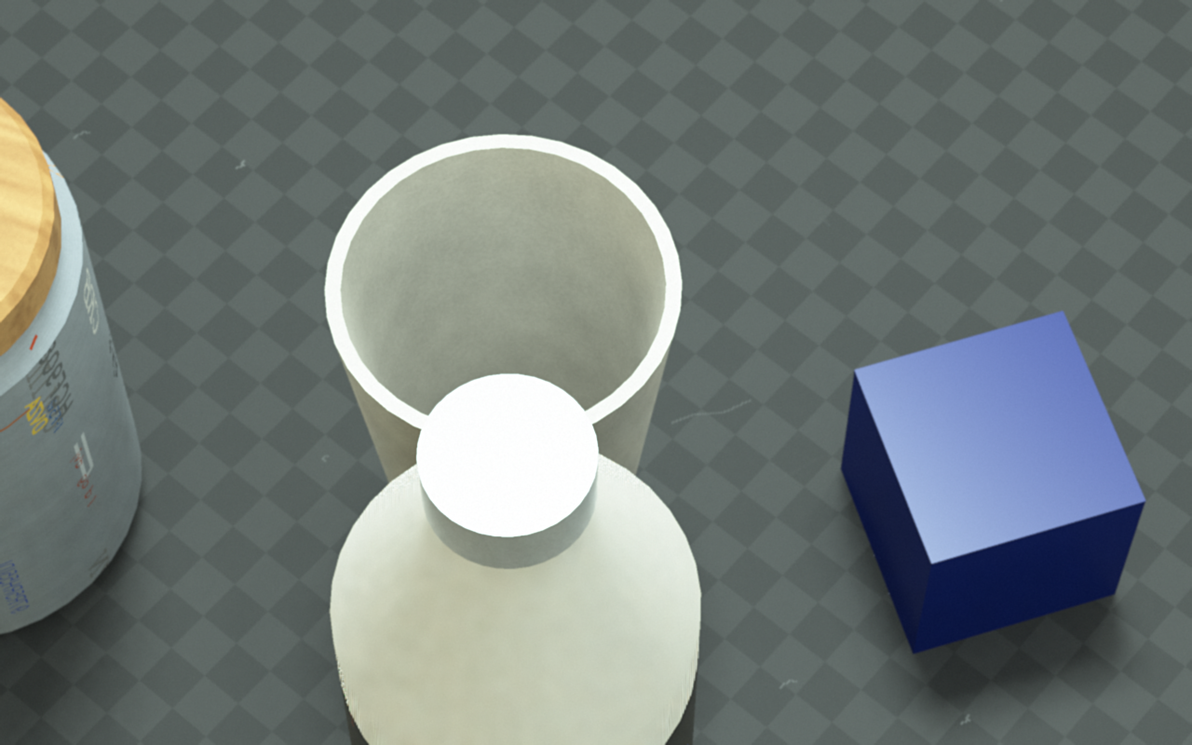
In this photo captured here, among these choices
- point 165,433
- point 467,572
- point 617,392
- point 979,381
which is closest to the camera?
point 467,572

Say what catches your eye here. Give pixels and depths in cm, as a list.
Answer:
- cube (989, 481): 72.4 cm
- bottle (516, 588): 57.4 cm

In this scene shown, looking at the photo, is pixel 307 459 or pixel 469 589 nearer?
pixel 469 589

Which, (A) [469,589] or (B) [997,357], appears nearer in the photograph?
(A) [469,589]

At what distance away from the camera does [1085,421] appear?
2.399 ft

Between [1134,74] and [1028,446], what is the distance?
0.142 metres

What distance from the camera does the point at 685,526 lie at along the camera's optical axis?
30.45 inches

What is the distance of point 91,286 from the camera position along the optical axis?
0.699 m

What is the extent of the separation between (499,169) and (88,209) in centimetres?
14.7

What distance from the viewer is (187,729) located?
0.750 metres

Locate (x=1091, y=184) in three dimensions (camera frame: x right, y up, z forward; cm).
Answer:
(12.0, 4.5, 81.6)

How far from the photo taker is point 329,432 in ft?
2.575

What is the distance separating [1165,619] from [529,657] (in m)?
0.228

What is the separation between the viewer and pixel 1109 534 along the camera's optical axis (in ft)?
2.403

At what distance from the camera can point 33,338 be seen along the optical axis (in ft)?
2.209

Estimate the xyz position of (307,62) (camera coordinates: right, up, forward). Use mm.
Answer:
(-71, 76, 833)

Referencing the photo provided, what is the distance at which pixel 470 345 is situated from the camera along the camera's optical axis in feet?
2.489

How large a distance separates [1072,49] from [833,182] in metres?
0.071
